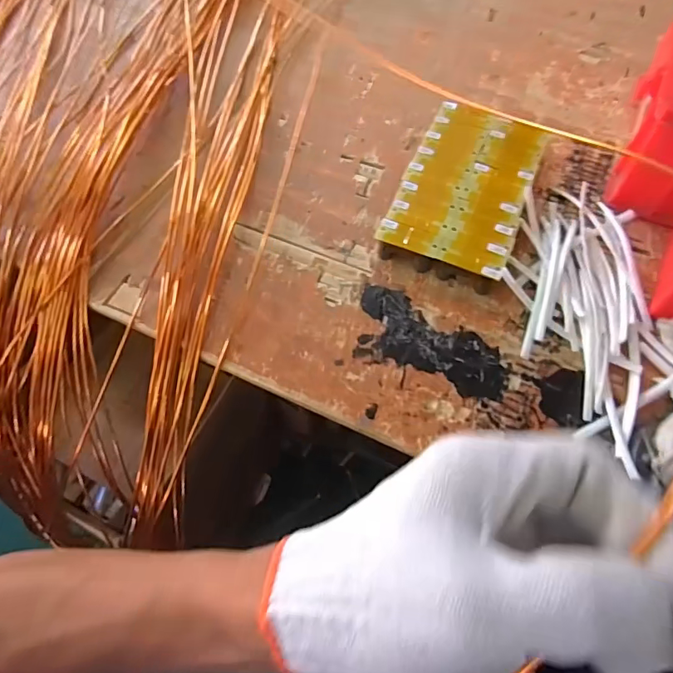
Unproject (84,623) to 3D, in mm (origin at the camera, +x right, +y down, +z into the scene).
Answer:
(-113, 129, 224)

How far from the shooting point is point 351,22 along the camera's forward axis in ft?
2.68

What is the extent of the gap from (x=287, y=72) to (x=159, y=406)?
1.756ft

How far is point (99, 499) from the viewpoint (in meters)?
0.77

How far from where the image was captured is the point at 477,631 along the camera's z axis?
0.14m

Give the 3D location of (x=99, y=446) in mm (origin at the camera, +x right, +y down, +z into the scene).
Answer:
(-275, 128, 580)

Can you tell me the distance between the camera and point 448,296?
0.56 m

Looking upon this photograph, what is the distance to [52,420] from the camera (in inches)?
22.53

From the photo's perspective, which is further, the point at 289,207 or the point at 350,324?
the point at 289,207

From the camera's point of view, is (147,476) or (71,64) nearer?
(147,476)

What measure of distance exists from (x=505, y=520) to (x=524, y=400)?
1.127 ft

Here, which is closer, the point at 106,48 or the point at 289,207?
the point at 289,207

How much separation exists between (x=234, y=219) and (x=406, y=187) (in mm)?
207

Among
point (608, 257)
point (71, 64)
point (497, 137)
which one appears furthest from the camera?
point (71, 64)

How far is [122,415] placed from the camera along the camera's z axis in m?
0.60

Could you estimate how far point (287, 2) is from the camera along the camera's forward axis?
2.734 ft

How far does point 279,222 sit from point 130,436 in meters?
0.32

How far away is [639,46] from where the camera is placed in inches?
32.21

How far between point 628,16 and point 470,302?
70.9 centimetres

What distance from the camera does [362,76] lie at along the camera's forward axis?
75.4cm

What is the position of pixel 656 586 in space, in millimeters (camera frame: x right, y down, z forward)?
(102, 80, 159)

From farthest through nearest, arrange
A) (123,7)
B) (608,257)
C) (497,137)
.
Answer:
(123,7)
(497,137)
(608,257)

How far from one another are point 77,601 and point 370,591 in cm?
15.4
